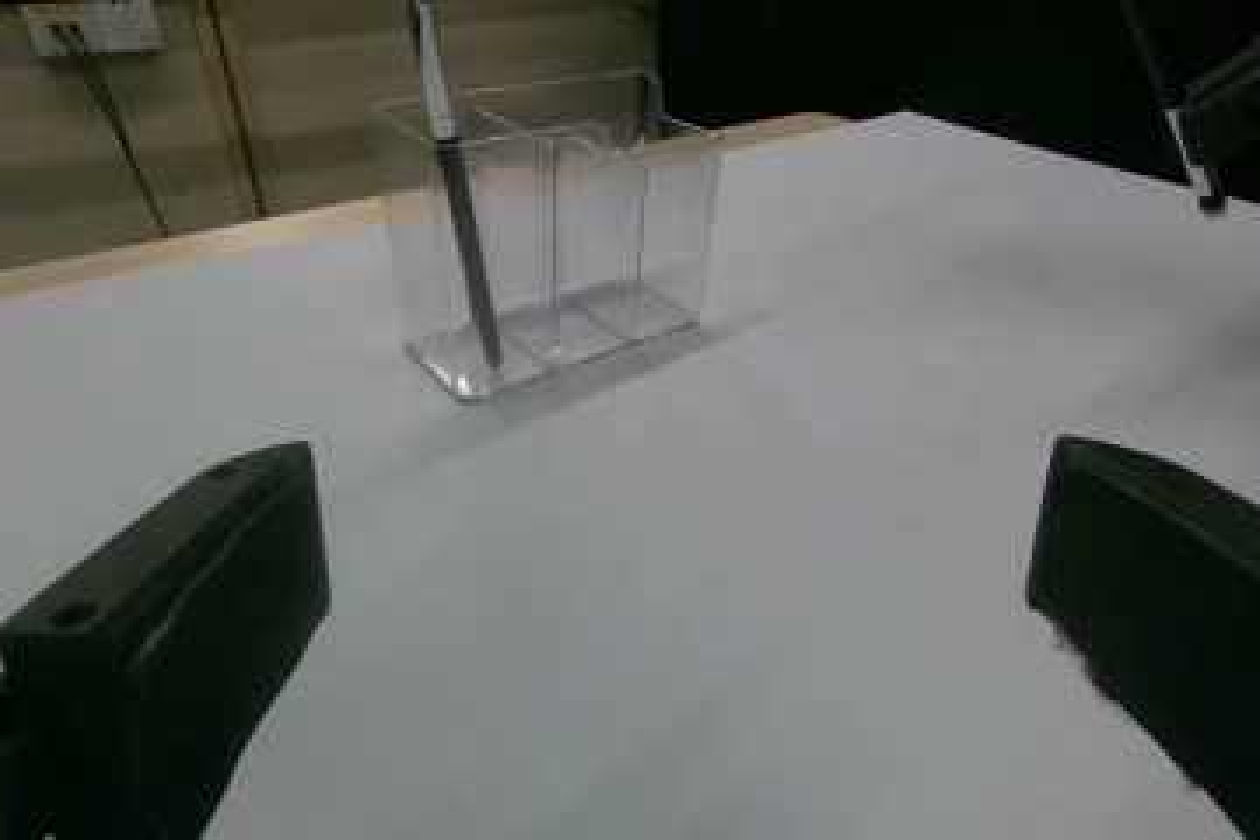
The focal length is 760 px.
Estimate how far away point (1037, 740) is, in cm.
18.9
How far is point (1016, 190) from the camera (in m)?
0.519
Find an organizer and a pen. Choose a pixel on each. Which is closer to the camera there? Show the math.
Organizer: at (593, 173), depth ~ 27.6 cm
Pen: at (456, 190), depth ~ 24.7 cm
Comparison: 24.7 < 27.6
Answer: pen
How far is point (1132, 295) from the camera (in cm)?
39.6
